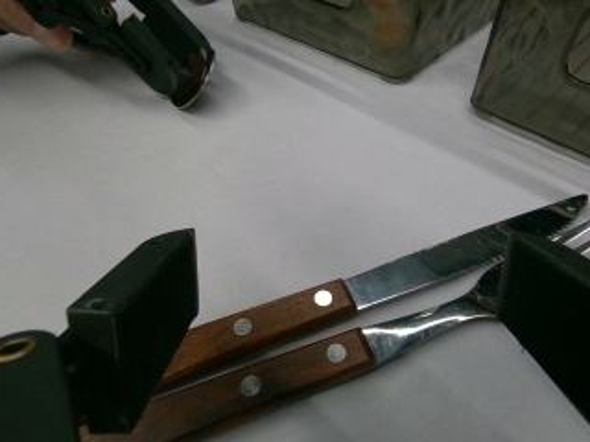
(1) Measured from the camera, is pixel (511, 174) farther than pixel (218, 50)?
Solution: no
(2) Measured from the camera, is pixel (329, 242) farther than pixel (233, 113)?
Solution: no
(3) Measured from the camera, is pixel (382, 402) farther than the wooden-handled knife located at (397, 277)?
Solution: no
(4) Measured from the camera, is pixel (504, 225) farther than pixel (432, 150)?
Solution: no
